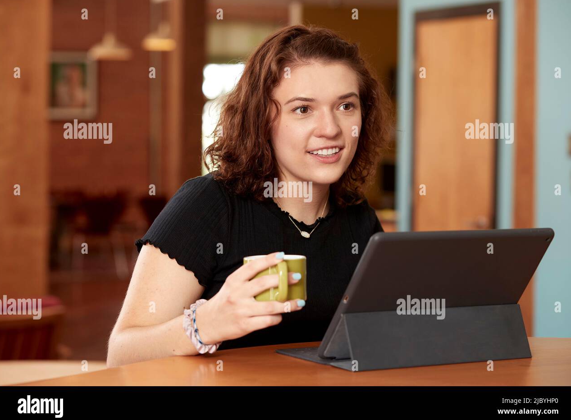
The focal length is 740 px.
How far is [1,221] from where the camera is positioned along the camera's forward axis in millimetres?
4721

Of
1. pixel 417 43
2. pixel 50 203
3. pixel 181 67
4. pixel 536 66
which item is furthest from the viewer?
pixel 50 203

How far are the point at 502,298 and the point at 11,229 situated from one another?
3873 millimetres

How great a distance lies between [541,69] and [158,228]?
338 cm

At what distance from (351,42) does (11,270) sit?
3388 millimetres

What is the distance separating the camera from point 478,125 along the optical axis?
5032mm

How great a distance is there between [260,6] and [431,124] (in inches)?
296

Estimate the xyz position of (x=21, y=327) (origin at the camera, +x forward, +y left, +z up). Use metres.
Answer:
(2.48, 0.88, -0.39)

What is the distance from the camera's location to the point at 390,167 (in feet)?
30.8

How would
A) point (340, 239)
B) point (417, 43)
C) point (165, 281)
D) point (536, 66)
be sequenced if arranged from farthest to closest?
point (417, 43), point (536, 66), point (340, 239), point (165, 281)

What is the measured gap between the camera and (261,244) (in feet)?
6.35

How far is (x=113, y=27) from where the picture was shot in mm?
12085

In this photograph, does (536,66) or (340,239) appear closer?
(340,239)

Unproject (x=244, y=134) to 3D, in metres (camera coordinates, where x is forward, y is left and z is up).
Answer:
(2.02, 0.11, 0.21)

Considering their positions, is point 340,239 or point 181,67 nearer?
point 340,239

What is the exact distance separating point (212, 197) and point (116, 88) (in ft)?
35.2

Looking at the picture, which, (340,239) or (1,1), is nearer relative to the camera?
(340,239)

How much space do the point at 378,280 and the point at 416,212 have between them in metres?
4.20

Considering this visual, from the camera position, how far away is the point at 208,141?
29.2 ft

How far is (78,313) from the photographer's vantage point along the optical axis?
689cm

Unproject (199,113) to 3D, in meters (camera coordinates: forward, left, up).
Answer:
(7.53, 0.87, 0.98)

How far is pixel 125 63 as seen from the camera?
479 inches

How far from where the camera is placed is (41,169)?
4.78 metres
